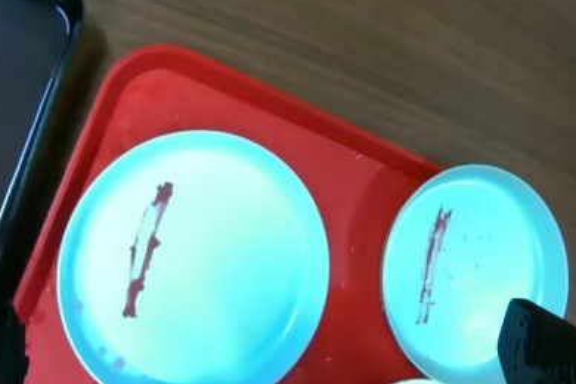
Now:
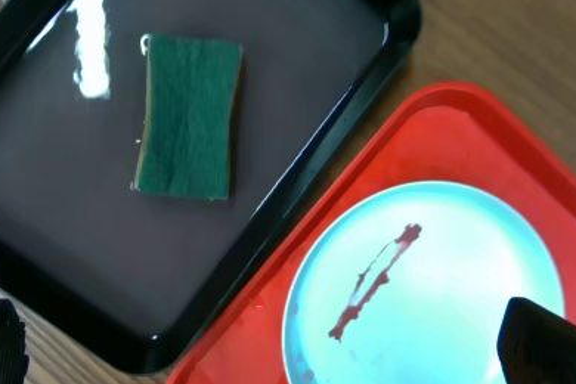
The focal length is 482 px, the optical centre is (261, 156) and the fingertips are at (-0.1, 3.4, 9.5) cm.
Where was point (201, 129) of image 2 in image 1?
out of view
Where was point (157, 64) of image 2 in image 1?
out of view
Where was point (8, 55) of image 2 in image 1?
out of view
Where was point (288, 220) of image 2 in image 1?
[35, 223]
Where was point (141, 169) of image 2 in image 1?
out of view
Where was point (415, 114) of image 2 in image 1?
[127, 86]
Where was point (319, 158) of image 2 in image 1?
[38, 153]
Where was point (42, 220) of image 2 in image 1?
out of view
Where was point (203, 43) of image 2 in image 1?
out of view
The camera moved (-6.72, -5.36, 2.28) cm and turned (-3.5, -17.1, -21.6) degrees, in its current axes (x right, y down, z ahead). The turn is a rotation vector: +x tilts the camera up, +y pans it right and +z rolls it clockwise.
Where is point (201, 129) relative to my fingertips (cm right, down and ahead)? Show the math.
Match in image 1: out of view, so can't triangulate
Depth ~ 27.3 cm
Right of the camera = (x - centre x) * depth / focal length = (201 - 261) * 27.3 / 482 = -3.4 cm
Down from the camera = (y - centre y) * depth / focal length = (129 - 156) * 27.3 / 482 = -1.5 cm
From the fingertips = (right, down, depth) - fingertips = (-3.4, -1.5, 27.3) - (-0.1, 3.4, 9.5) = (-3.3, -4.9, 17.8) cm
Between the fingers? no
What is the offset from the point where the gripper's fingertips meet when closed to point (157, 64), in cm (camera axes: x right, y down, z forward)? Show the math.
Match in image 1: out of view, so can't triangulate
Depth ~ 26.9 cm
Right of the camera = (x - centre x) * depth / focal length = (157 - 261) * 26.9 / 482 = -5.8 cm
Down from the camera = (y - centre y) * depth / focal length = (64 - 156) * 26.9 / 482 = -5.1 cm
From the fingertips = (right, down, depth) - fingertips = (-5.8, -5.1, 26.9) - (-0.1, 3.4, 9.5) = (-5.7, -8.5, 17.4) cm
Between the fingers? no
